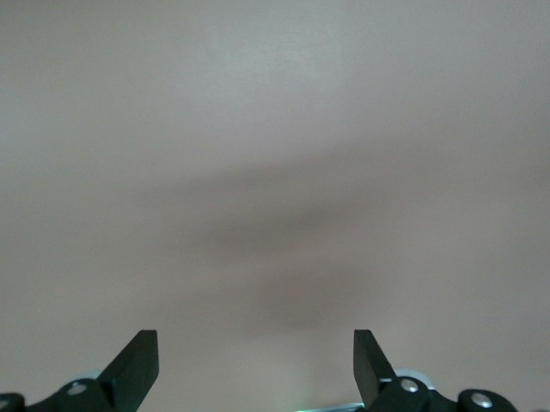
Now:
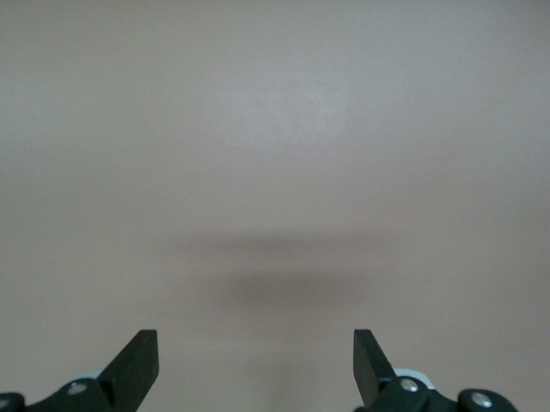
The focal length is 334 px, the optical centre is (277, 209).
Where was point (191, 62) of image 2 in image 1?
[172, 64]
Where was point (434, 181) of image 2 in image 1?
[450, 137]
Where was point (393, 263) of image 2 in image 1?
[420, 226]
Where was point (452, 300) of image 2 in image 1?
[482, 249]
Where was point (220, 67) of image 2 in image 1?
[205, 63]
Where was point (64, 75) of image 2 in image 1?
[39, 107]
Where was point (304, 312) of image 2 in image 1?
[341, 290]
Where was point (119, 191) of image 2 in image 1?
[132, 215]
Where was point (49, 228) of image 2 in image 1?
[71, 266]
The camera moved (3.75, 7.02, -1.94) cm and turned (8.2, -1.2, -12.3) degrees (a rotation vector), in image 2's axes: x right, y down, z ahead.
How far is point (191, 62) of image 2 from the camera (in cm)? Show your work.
In image 1: (172, 64)
Lens distortion: small
Corrected for the turn = (172, 64) rotated by (-8.2, 1.2, 12.3) degrees = (211, 101)
Parallax in y = 101 - 62 = 39 px
Pixels from centre = 101 - 209 = -108 px
Depth = (focal length * move down - pixels from centre * move ahead) / parallax = (334 * 7.02 - (-108) * (-1.94)) / 39 = (2344.68 - 209.52) / 39 = 2135.16 / 39 = 54.7 cm
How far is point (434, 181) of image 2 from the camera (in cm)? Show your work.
In image 1: (450, 137)
Lens distortion: small
Corrected for the turn = (450, 137) rotated by (-8.2, 1.2, 12.3) degrees = (463, 224)
Parallax in y = 224 - 181 = 43 px
Pixels from centre = 224 - 209 = 15 px
Depth = (focal length * move down - pixels from centre * move ahead) / parallax = (334 * 7.02 - 15 * (-1.94)) / 43 = (2344.68 - (-29.1)) / 43 = 2373.78 / 43 = 55.2 cm
